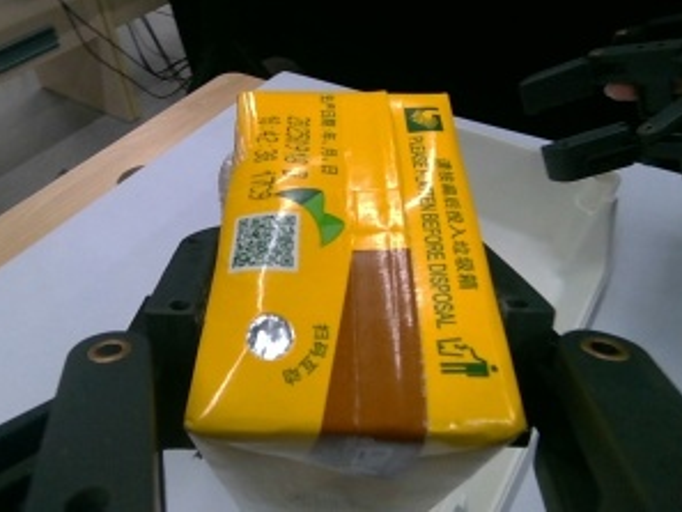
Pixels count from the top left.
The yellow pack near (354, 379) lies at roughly 0.066 metres from the camera.
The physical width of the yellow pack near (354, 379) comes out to 0.041 metres.
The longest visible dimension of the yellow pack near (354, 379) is 0.067 metres.
